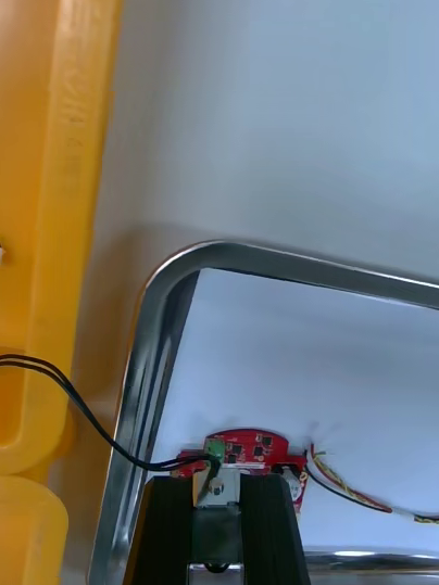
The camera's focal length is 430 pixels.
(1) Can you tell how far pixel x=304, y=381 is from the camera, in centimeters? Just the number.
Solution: 25.9
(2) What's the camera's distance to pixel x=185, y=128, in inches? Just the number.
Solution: 7.8
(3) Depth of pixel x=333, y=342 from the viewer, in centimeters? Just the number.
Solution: 25.0
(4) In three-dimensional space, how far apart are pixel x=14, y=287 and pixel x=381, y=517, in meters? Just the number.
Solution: 0.302
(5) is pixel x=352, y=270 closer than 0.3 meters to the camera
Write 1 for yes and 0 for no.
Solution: 1
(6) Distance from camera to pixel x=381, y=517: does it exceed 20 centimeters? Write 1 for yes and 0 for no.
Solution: 1
